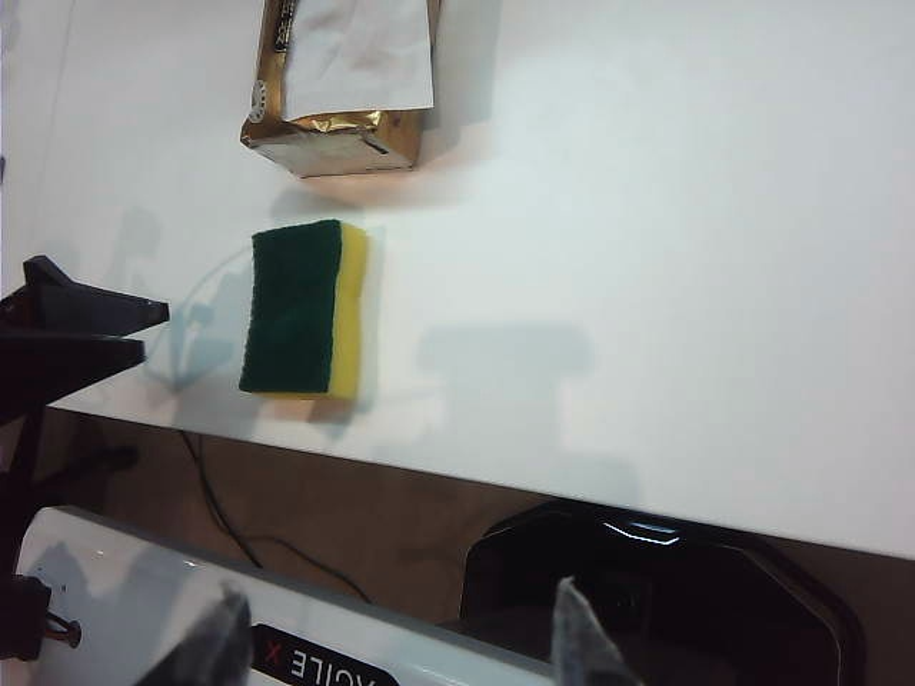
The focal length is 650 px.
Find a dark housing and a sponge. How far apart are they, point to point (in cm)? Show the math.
Dark housing: pixel (658, 586), depth ≈ 92.1 cm
Sponge: pixel (303, 307), depth ≈ 38.2 cm
Gap in the image plane ≈ 51.8 cm
Depth gap = 92.1 − 38.2 = 53.9 cm
Total distance = √(gap in the image plane² + depth gap²) = √(51.8² + 53.9²) = 74.8 cm
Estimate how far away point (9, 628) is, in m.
0.478
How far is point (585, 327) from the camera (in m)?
0.321
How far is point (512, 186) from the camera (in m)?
0.354
